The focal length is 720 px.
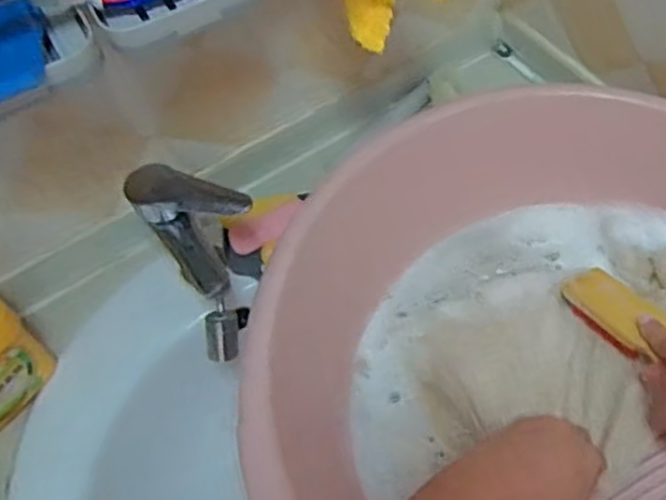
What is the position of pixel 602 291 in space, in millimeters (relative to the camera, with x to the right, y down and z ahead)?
(229, 35, 588)

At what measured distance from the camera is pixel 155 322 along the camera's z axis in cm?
75.3

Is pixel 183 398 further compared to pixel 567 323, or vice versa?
pixel 183 398

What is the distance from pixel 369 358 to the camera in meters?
0.648

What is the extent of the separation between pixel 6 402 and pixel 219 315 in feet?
0.705

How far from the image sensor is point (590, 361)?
56.1 cm

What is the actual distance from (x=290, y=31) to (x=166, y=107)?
14.3 cm

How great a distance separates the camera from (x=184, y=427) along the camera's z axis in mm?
731

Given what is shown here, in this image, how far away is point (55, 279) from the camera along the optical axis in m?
0.826

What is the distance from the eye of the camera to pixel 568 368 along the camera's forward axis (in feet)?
1.861

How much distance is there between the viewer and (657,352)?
1.651ft

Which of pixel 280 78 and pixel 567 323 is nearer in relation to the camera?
pixel 567 323

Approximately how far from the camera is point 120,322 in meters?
0.744

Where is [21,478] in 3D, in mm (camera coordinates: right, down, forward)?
(-260, 192, 701)

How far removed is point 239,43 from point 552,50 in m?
0.368

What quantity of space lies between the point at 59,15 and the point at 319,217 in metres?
0.248

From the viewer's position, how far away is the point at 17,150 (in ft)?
2.292

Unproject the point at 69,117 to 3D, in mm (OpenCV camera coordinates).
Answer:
(-235, -125, 693)

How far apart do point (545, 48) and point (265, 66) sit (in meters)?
0.337

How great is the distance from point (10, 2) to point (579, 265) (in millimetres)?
517
